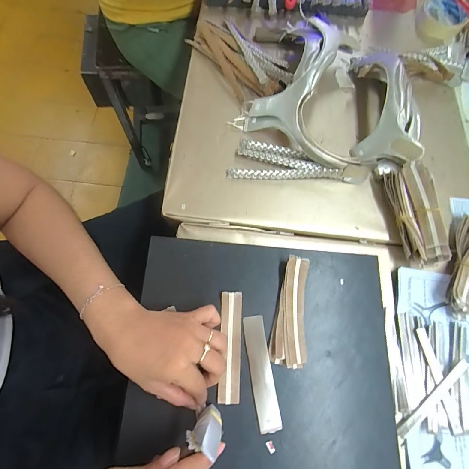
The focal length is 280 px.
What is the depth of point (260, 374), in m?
0.312
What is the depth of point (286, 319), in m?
0.325
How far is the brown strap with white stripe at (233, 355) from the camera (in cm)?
32.2
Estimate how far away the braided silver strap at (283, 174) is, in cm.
41.4
